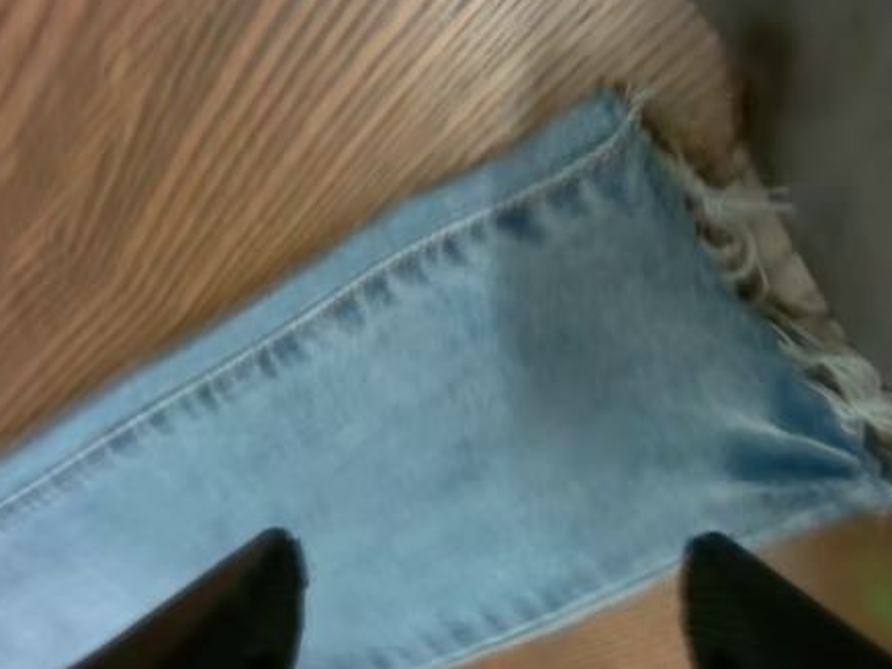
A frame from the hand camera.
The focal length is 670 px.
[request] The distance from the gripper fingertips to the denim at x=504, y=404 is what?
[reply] 9.4 centimeters.
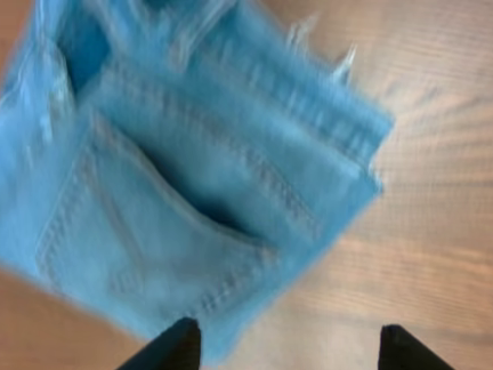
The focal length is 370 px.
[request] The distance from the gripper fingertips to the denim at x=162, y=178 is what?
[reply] 17.6 centimeters.
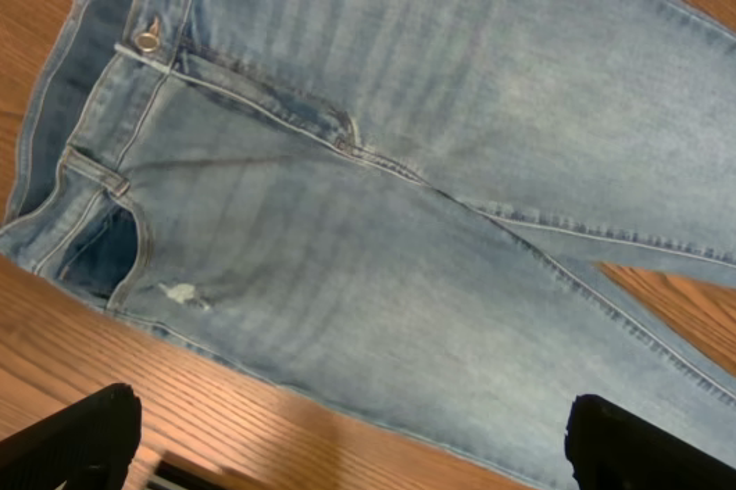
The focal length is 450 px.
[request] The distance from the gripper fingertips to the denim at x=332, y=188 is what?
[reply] 27.9 centimeters.
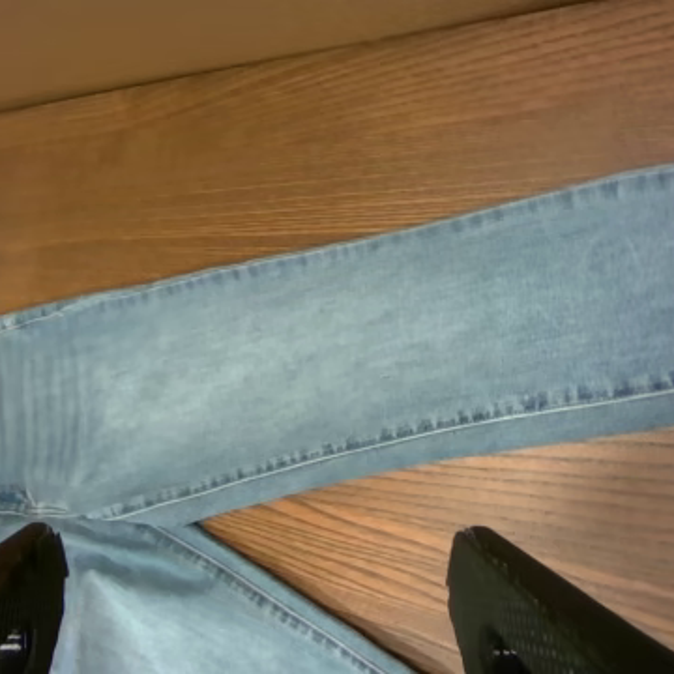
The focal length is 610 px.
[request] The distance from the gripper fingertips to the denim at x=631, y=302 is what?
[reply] 37.1 centimeters.
